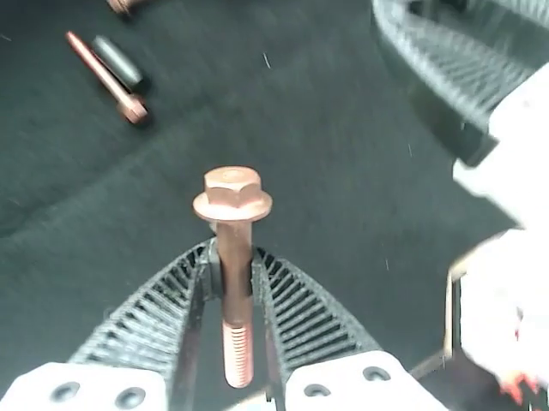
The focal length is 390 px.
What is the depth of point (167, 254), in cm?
29.3
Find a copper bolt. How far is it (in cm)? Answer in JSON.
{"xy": [130, 106], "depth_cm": 29.1}
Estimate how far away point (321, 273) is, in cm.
30.4
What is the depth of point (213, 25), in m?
0.294
